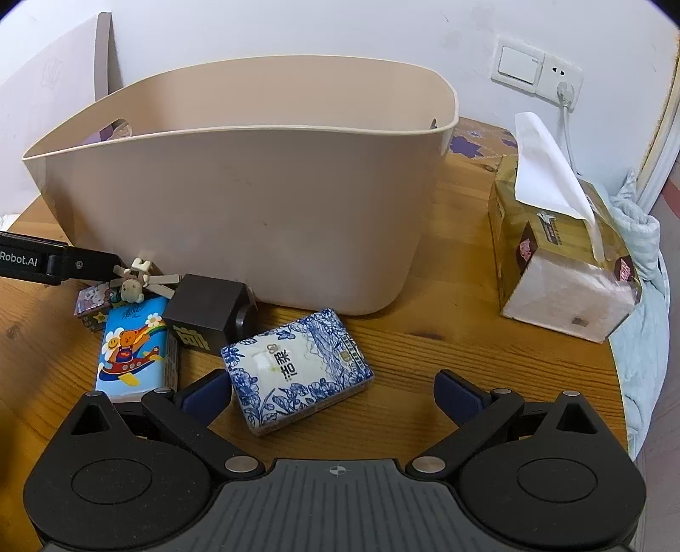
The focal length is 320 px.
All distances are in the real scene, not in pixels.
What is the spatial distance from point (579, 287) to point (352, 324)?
0.15 m

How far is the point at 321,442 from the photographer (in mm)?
145

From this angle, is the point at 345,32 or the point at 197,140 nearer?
the point at 197,140

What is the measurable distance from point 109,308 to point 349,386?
158 millimetres

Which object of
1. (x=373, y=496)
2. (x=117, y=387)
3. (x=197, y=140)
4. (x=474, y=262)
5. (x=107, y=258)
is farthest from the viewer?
(x=474, y=262)

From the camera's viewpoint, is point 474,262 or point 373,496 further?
point 474,262

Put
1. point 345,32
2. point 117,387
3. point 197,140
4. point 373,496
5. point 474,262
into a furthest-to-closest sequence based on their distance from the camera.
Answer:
1. point 345,32
2. point 474,262
3. point 117,387
4. point 197,140
5. point 373,496

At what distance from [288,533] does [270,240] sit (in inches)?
4.66

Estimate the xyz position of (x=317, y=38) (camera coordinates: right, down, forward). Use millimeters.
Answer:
(-37, -450, 410)

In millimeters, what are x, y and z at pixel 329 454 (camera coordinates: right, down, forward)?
(-4, 75, 141)

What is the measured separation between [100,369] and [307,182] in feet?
0.49

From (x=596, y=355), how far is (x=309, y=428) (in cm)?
20.8

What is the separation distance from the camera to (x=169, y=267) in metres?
0.17

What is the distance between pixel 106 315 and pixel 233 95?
0.24 metres

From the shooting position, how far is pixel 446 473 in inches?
2.15

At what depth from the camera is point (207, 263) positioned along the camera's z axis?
16.0 centimetres

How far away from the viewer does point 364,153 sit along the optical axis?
0.315 ft

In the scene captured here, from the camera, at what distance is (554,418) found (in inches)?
2.61

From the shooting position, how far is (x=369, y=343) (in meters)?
0.18

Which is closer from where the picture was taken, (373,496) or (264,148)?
(373,496)

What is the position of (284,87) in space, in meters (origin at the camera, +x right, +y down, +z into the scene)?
(-0.051, -0.199, 0.248)

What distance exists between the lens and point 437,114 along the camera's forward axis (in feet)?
0.61

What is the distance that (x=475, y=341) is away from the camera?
0.600 ft
